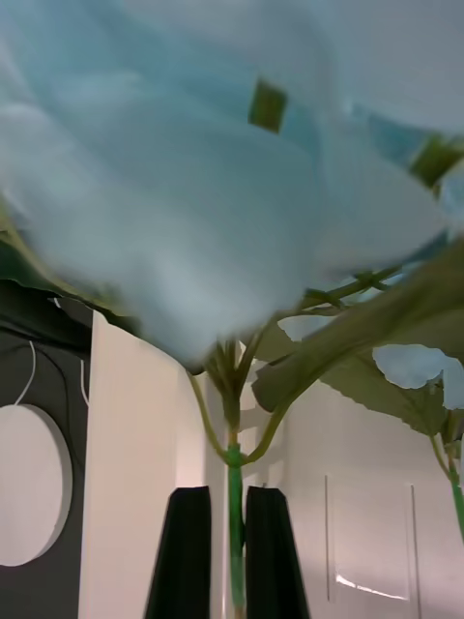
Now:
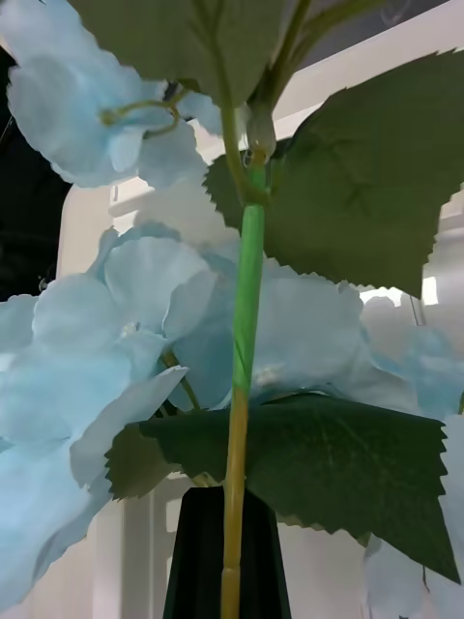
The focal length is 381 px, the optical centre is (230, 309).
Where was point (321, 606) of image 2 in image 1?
[367, 488]
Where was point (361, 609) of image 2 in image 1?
[406, 493]
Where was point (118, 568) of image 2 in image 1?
[201, 433]
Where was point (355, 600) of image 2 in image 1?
[401, 485]
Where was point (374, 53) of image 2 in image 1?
out of view
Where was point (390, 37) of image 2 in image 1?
out of view
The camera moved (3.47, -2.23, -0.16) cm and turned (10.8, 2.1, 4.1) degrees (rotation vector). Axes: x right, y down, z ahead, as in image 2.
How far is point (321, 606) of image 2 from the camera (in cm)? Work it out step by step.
Same point in image 1: (367, 488)
Lens distortion: too large to triangulate
Depth ≈ 21.4 cm
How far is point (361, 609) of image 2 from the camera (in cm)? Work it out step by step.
Same point in image 1: (406, 493)
Lens distortion: too large to triangulate
Depth ≈ 20.7 cm
